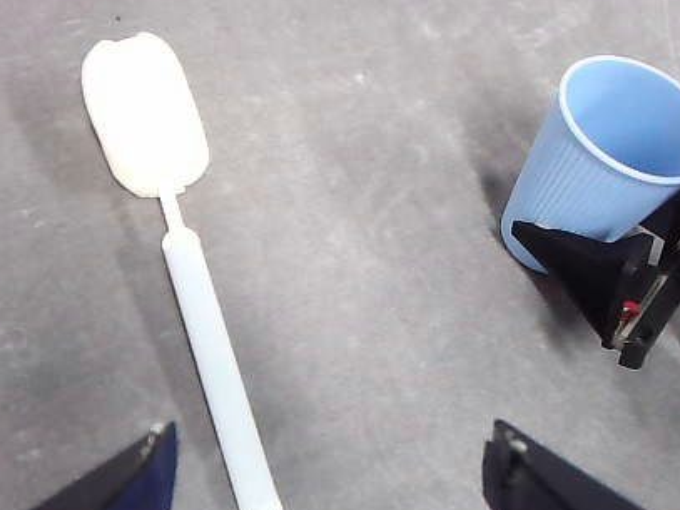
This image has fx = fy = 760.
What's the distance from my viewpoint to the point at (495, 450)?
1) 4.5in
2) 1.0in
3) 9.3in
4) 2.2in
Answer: 1) 4.5in
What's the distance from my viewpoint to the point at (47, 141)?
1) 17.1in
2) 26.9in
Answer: 1) 17.1in
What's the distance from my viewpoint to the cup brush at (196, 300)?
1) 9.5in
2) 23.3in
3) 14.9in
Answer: 3) 14.9in
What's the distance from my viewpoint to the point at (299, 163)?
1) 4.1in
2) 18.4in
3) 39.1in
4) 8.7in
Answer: 2) 18.4in
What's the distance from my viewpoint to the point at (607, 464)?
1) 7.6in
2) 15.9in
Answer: 2) 15.9in
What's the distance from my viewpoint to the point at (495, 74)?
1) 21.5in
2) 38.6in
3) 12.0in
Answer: 1) 21.5in
